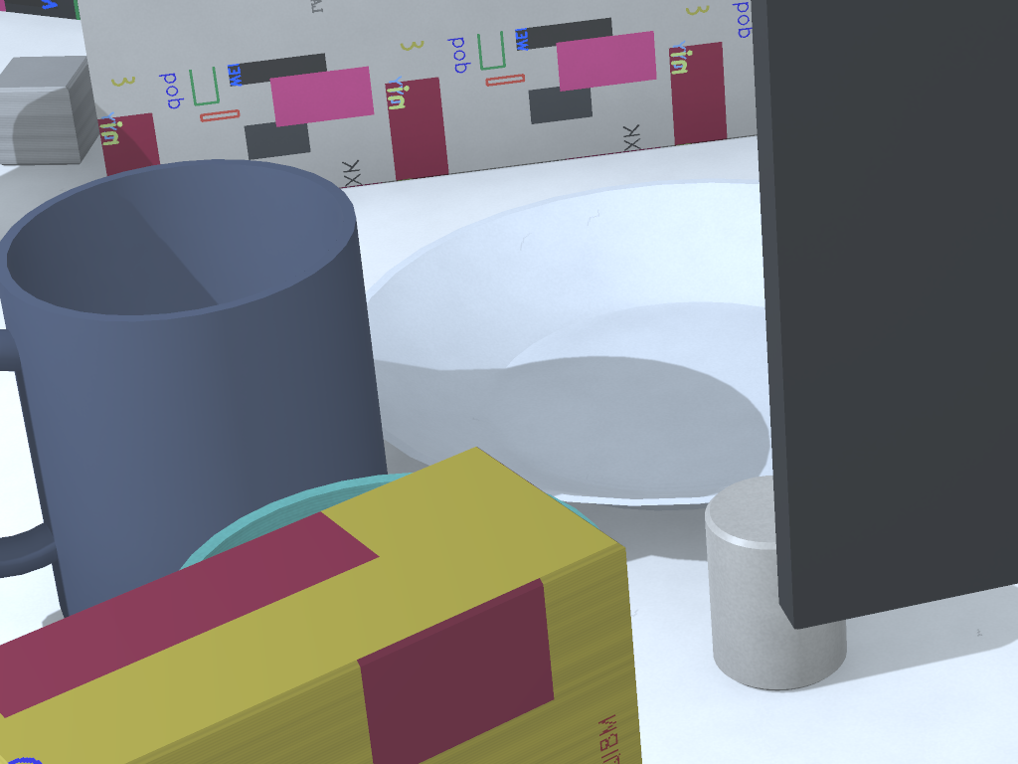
Estimate the camera's range to the block at (47, 111). (in cm) Reply in plain English.
In this image, the depth of the block at (47, 111) is roughly 95.5 cm.
How far is the spot at (56, 183) from where the picture was taken? (in cm) Reply in plain English.
From the lens, the spot at (56, 183) is about 95.3 cm away.
If I drew a straight line from the block at (47, 111) to the spot at (611, 388), how long would it be? (in cm) Reply in plain English.
The block at (47, 111) and the spot at (611, 388) are 26.4 cm apart.
How long would a straight line from the spot at (17, 702) to the spot at (752, 286) be? (in cm) Reply in plain English.
In the real scene, the spot at (17, 702) and the spot at (752, 286) are separated by 46.5 cm, point to point.
How far is the spot at (626, 598) from me, looking through this camera? (in cm) Reply in plain English.
The picture puts the spot at (626, 598) at a depth of 41.9 cm.
